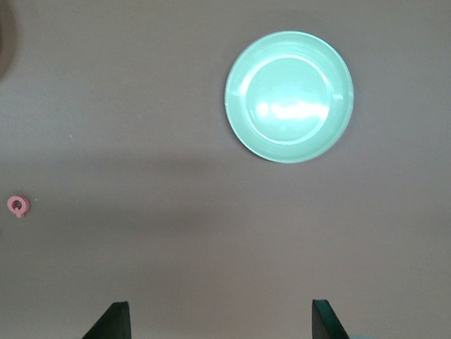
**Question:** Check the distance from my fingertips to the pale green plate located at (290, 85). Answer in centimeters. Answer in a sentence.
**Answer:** Right now, the pale green plate located at (290, 85) is 41.5 cm from the gripper tips.

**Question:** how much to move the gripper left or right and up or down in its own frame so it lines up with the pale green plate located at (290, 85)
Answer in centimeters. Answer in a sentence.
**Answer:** It's 9.3 cm right and 19.2 cm up in the gripper's frame.

